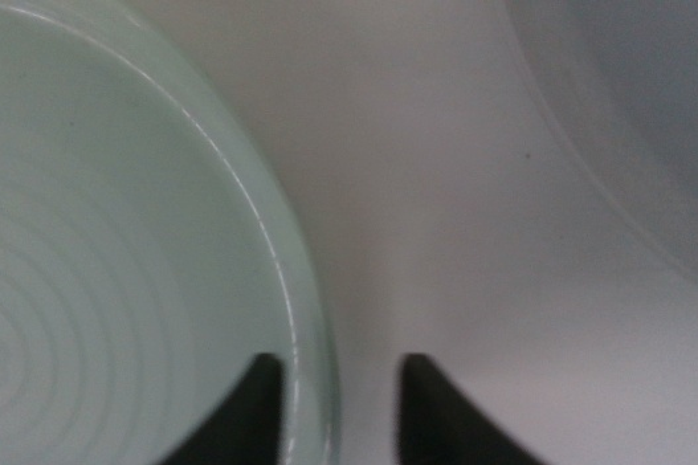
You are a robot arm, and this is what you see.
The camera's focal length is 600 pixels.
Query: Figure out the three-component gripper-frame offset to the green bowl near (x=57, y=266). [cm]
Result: Looks like 6.7 cm left, 1.4 cm up and 3.3 cm forward.
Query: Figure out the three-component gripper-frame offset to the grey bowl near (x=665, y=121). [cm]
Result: Looks like 6.5 cm right, 5.1 cm up and 2.2 cm forward.
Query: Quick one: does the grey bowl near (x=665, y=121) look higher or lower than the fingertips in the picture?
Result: The grey bowl near (x=665, y=121) is higher in the picture.
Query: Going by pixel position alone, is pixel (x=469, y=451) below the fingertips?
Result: Yes.
